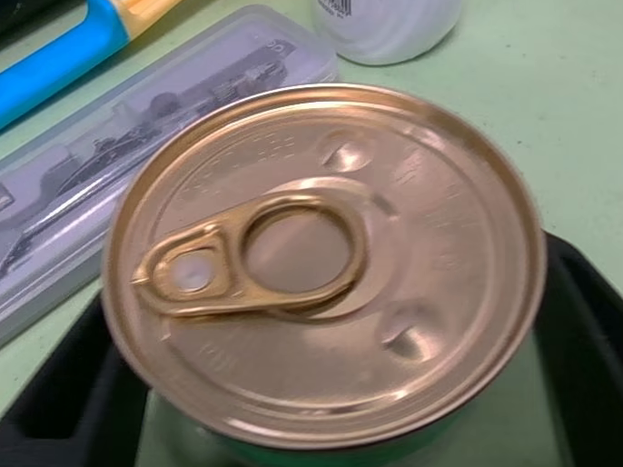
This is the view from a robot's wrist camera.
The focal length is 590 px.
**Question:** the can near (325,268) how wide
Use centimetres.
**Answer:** 6.6 cm

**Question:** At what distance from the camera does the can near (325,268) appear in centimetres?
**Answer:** 9.4 cm

